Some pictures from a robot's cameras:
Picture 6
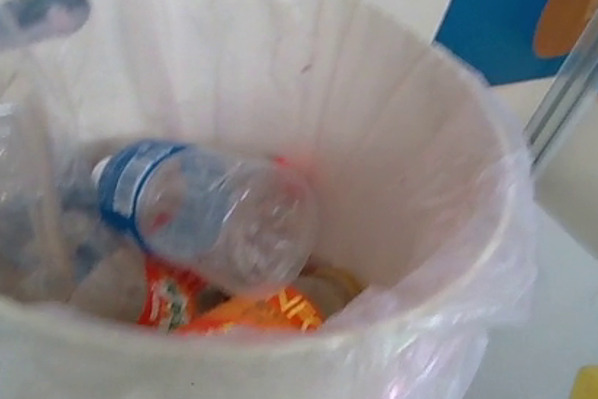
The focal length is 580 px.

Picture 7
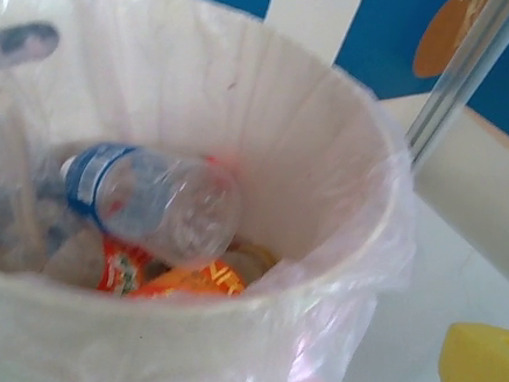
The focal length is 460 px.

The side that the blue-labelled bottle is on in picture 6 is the left.
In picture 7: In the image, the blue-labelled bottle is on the left.
